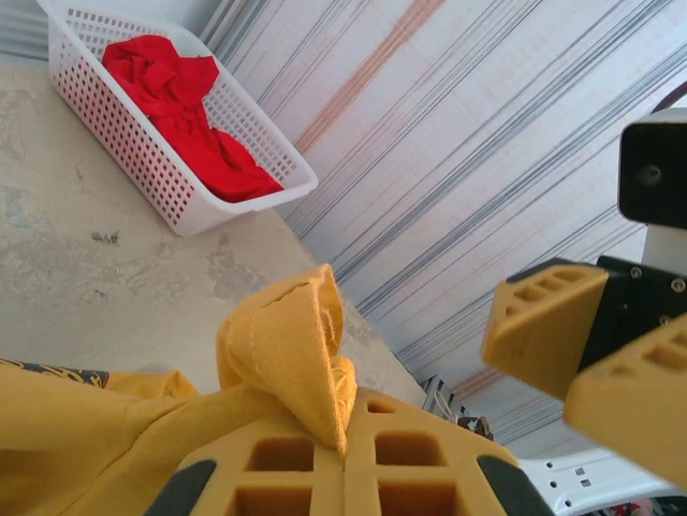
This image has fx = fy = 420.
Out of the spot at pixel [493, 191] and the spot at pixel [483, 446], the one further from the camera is the spot at pixel [493, 191].
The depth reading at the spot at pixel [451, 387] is 75.7 cm.
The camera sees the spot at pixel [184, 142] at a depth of 58.4 cm.
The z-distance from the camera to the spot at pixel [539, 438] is 71.6 cm.
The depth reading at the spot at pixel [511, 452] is 74.3 cm.
